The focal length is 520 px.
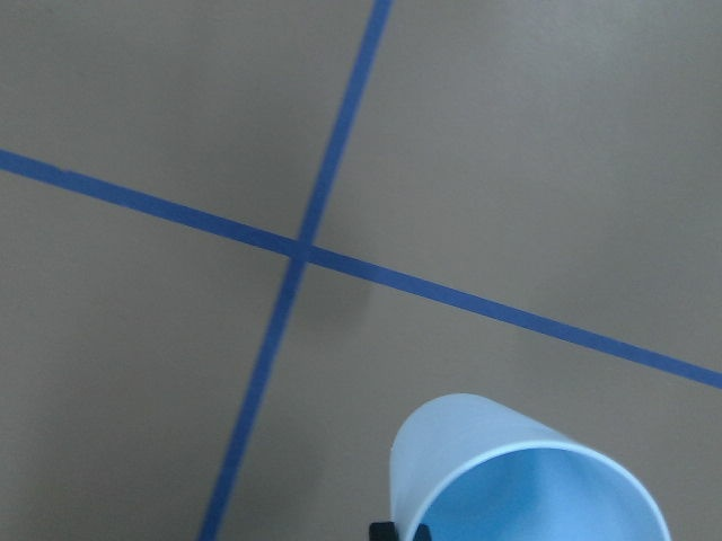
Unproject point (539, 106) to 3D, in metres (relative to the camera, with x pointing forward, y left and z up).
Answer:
(0.319, -0.109, 0.102)

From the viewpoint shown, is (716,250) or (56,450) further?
(716,250)

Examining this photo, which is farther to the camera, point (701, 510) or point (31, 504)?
point (701, 510)

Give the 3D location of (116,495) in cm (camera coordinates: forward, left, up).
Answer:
(28.6, 13.4, -12.2)

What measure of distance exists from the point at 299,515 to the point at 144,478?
9.0cm

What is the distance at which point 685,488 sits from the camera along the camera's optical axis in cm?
35.2

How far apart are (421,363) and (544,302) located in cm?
8.7

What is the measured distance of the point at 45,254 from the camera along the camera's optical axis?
0.274m

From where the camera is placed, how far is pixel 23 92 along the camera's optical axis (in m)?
0.269

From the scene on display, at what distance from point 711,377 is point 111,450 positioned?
0.379 m

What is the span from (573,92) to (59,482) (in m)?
0.372

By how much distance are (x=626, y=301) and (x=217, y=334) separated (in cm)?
25.5

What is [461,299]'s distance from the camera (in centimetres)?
31.7

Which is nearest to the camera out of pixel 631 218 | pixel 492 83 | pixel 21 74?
pixel 21 74

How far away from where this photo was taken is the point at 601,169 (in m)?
0.329

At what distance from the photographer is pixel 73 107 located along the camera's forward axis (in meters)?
0.273

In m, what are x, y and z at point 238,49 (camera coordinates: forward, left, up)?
(0.286, 0.067, 0.123)

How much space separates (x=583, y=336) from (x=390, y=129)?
0.178 m

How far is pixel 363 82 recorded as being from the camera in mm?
300

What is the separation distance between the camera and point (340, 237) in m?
0.302

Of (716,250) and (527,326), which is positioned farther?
(716,250)

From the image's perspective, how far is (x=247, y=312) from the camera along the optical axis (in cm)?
29.4

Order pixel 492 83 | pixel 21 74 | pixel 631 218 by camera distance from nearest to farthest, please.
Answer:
1. pixel 21 74
2. pixel 492 83
3. pixel 631 218
